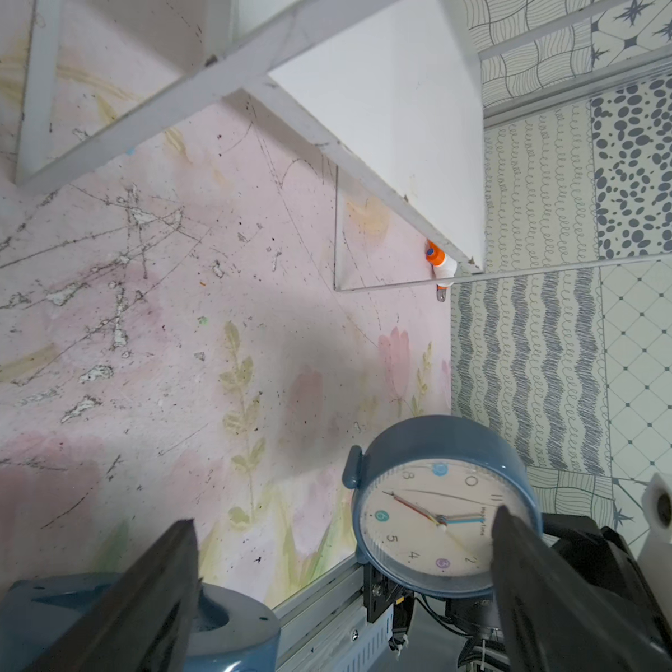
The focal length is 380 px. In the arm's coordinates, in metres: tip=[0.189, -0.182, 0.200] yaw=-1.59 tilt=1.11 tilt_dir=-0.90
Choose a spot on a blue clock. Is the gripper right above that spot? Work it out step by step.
Blue clock: pixel (434, 477)
Where the gripper would land: (44, 458)
Gap right in the picture ≈ 0.156 m
Gap up in the picture ≈ -0.020 m
Picture right, in the arm's axes = (cos(yaw), sin(yaw)) = (cos(-1.59), sin(-1.59)) = (-0.019, -1.000)
Picture up, in the arm's axes = (-sin(yaw), cos(yaw)) = (1.000, -0.019)
Move = gap right × picture right + gap up × picture up = 0.156 × (-0.019, -1.000) + (-0.020) × (1.000, -0.019) = (-0.023, -0.156) m
Target = tip + move = (0.189, -0.182) + (-0.023, -0.156) = (0.166, -0.338) m
Length of the move = √((-0.023)² + (-0.156)²) = 0.158 m
Lined up (within 0.02 m)? 0.158 ≥ 0.02, so no
